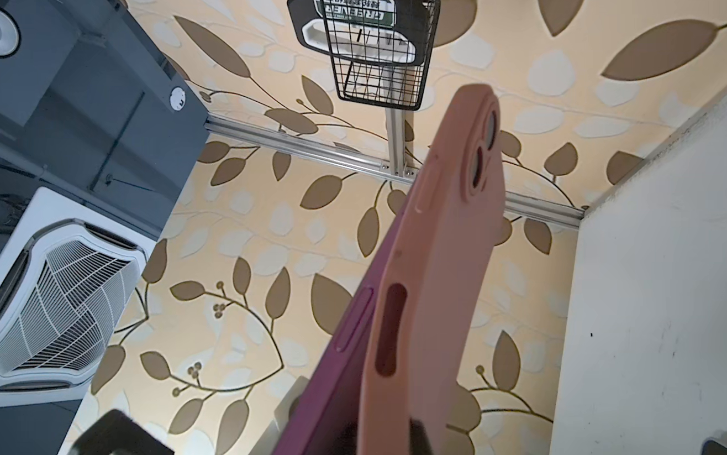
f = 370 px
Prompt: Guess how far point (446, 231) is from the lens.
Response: approximately 10.8 cm

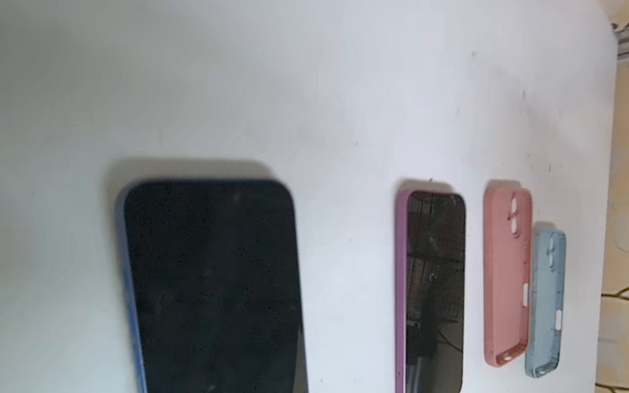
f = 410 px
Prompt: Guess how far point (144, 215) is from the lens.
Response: approximately 17.1 cm

